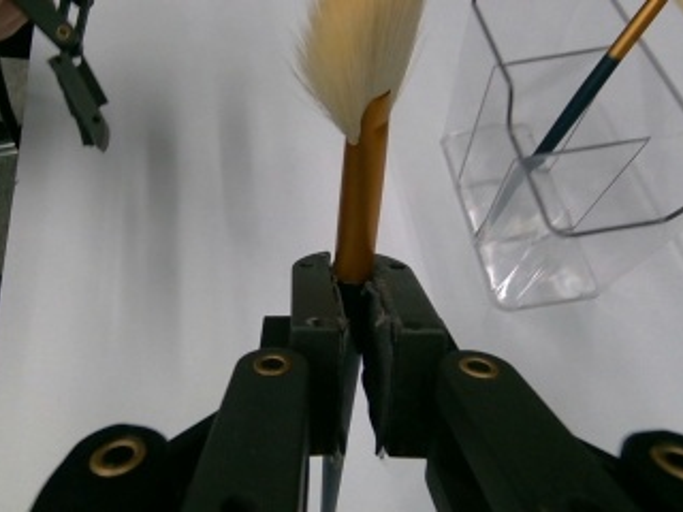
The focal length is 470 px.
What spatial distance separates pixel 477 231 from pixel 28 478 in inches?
11.06

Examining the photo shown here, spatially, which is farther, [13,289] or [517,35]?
[13,289]

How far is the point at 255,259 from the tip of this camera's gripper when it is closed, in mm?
177

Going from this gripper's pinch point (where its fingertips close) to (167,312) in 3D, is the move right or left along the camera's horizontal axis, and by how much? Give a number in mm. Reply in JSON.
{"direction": "left", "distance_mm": 102}

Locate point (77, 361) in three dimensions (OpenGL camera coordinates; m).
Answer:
(-0.152, -0.061, -0.254)

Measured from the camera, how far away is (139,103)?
34.3 centimetres

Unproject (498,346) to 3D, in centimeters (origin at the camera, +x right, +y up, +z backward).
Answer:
(8.3, -4.8, -25.5)

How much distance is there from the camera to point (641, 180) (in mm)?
224

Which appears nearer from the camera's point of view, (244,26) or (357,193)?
(357,193)

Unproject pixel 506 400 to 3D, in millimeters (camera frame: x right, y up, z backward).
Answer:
(22, -19, -63)

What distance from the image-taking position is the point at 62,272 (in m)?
0.281

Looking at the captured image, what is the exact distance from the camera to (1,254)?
93.8 centimetres

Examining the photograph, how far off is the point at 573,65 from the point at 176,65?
28.3 cm

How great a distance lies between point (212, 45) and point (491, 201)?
0.850ft

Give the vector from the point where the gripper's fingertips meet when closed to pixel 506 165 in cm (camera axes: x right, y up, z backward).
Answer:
(7.8, 4.9, -11.0)

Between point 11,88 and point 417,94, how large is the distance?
1.245 meters

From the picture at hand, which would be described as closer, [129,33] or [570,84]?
[570,84]

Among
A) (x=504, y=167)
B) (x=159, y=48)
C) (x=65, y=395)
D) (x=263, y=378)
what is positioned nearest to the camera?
(x=263, y=378)

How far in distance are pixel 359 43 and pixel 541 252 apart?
15.6 cm

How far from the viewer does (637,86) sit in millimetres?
219

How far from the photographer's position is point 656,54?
13.86 inches

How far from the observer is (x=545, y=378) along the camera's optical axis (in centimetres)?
24.7

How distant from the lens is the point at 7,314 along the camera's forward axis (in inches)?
10.52

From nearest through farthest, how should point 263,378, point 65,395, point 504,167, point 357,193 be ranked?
point 263,378
point 357,193
point 504,167
point 65,395

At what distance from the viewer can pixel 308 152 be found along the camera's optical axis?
1.044ft

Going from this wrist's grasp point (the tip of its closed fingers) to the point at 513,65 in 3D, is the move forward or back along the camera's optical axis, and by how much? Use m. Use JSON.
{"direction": "forward", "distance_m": 0.103}

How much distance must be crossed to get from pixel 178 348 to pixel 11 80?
1.282 meters
